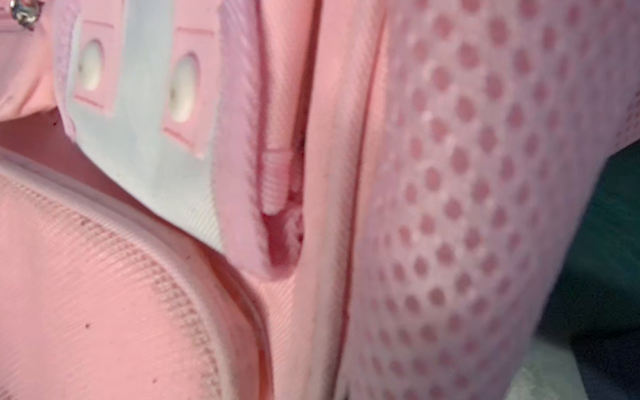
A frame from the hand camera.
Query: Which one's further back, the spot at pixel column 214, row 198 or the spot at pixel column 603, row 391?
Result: The spot at pixel column 603, row 391.
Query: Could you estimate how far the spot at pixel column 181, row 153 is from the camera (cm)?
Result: 10.0 cm.
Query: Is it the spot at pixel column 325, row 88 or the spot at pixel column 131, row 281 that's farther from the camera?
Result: The spot at pixel column 131, row 281.
